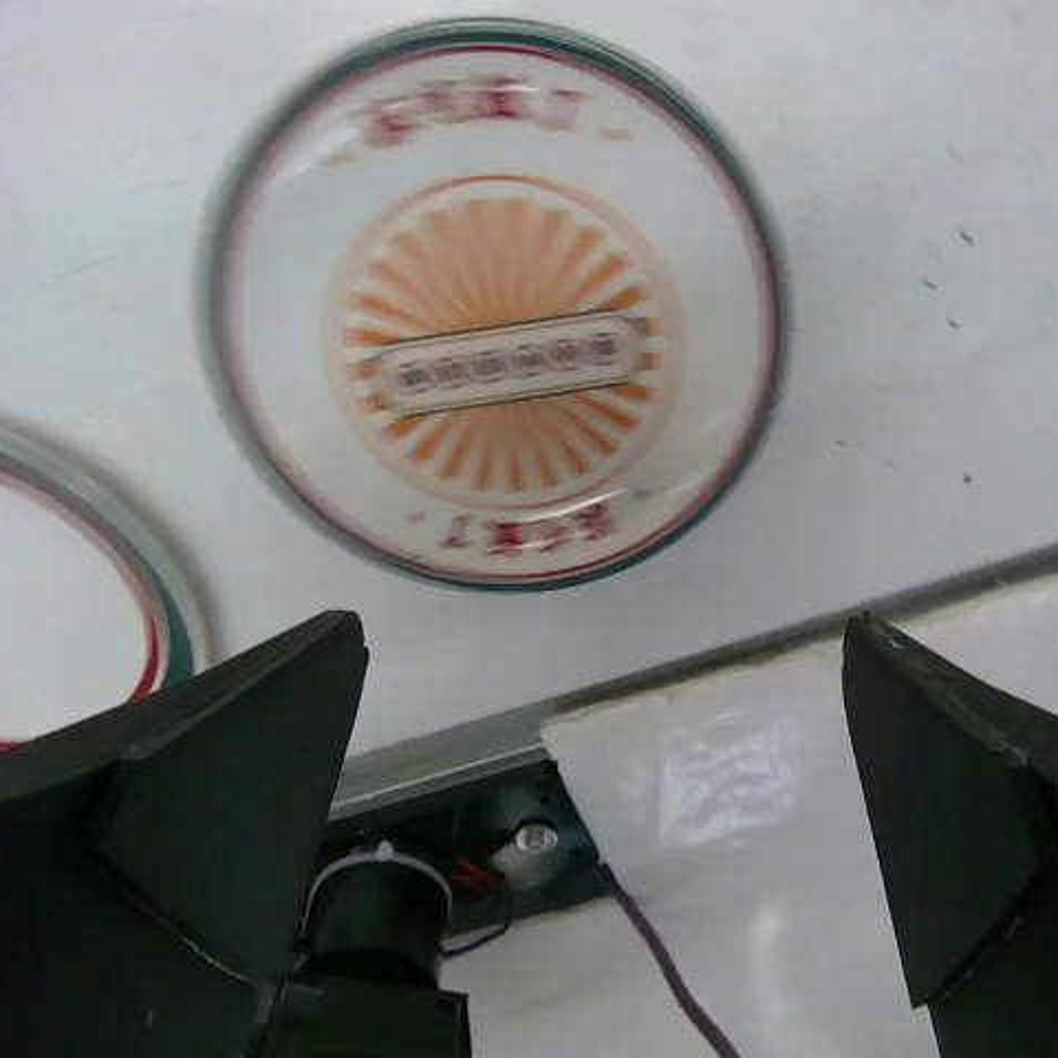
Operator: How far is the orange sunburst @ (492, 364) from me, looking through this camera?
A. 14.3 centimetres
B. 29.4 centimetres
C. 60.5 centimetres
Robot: B. 29.4 centimetres
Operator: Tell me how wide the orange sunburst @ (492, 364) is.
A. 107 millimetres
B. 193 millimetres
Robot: A. 107 millimetres
